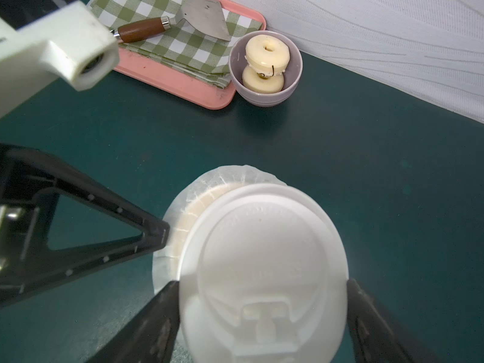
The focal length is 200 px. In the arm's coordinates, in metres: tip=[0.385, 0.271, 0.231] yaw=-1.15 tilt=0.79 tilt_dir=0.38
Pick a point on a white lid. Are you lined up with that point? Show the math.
White lid: pixel (261, 267)
Where the gripper would land, going straight down: (256, 294)
Gap right in the image: about 0.003 m
Gap up in the image: about 0.011 m
Image right, in the arm's axes = (cos(yaw), sin(yaw)) = (cos(-1.15), sin(-1.15)) = (0.408, -0.913)
Image up, in the arm's axes = (-sin(yaw), cos(yaw)) = (0.913, 0.408)
Move = gap right * image right + gap up * image up = 0.003 * (0.408, -0.913) + 0.011 * (0.913, 0.408) = (0.011, 0.002) m
Target = tip + move = (0.385, 0.271) + (0.011, 0.002) = (0.396, 0.273) m
Distance to move = sqrt(0.011^2 + 0.002^2) = 0.011 m
Lined up (within 0.02 m)? 0.011 < 0.02, so yes
